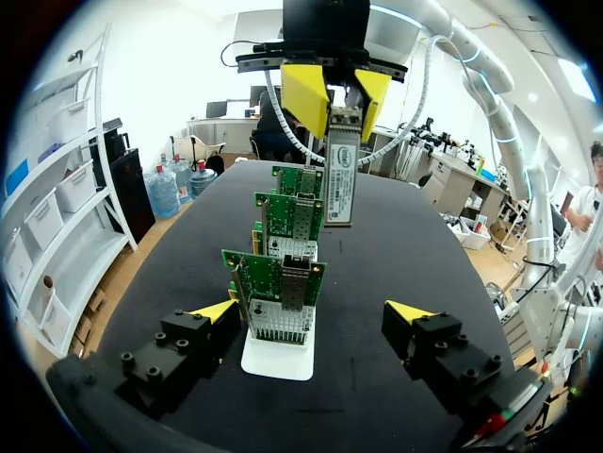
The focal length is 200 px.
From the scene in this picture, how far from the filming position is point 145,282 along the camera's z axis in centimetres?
22.8

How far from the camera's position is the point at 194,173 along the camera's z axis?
1.424 m

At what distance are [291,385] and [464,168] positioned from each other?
2.405m

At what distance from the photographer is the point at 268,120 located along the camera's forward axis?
1.572 meters

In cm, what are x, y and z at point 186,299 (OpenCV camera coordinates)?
(-17.7, 9.7, 22.8)

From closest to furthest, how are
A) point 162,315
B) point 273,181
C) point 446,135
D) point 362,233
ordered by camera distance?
point 162,315, point 362,233, point 273,181, point 446,135

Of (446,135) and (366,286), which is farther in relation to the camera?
(446,135)

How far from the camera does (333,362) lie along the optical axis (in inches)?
7.68

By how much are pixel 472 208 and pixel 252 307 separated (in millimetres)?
2471

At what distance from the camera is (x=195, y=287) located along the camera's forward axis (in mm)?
248

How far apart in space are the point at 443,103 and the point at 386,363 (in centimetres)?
340.9

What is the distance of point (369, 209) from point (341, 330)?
0.334 metres

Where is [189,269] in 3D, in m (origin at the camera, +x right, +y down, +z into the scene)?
(-0.194, 0.062, 0.271)

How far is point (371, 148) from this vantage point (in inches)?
98.74

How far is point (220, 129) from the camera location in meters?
2.671

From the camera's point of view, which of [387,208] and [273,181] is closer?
[387,208]

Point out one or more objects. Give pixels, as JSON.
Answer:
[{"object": "module", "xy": [339, 174]}]

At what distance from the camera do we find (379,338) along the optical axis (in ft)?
0.735
